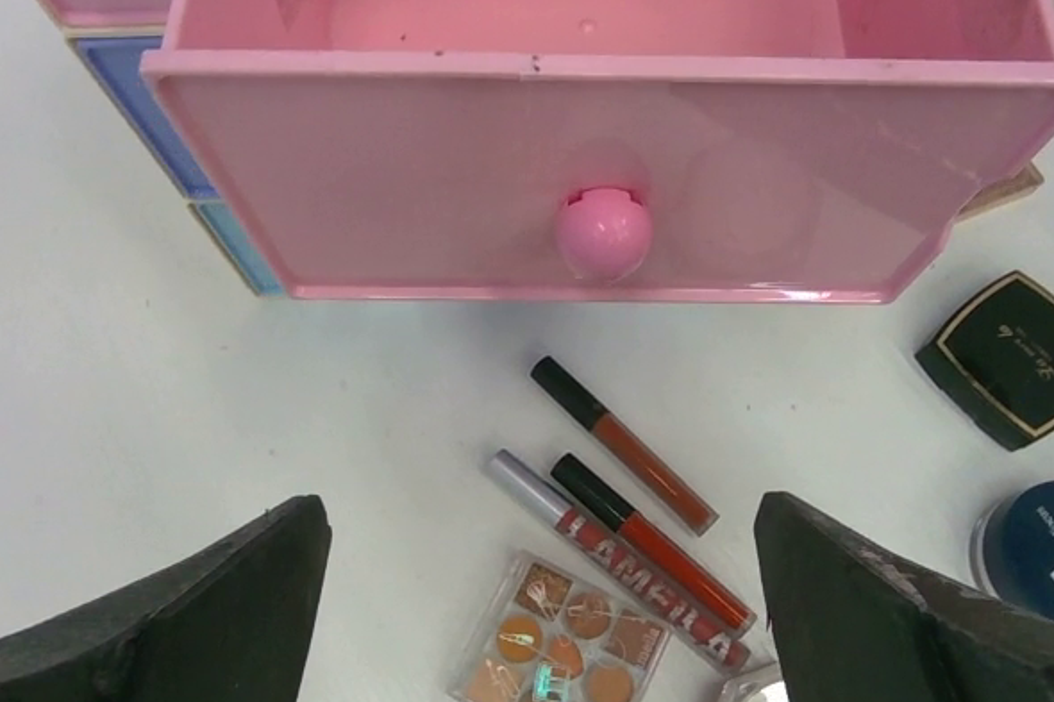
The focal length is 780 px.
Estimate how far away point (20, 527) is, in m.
0.329
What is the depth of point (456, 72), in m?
0.118
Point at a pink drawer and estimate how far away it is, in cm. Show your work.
Pixel: (604, 145)
Edges: (186, 142), (1045, 142)
Size in the image = 1045 - 186 = 859 px
Physical size ≈ 14.9 cm
Depth = focal length · physical size / size in the image = 780 · 14.9 / 859 = 13.5 cm
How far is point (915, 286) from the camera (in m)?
0.375
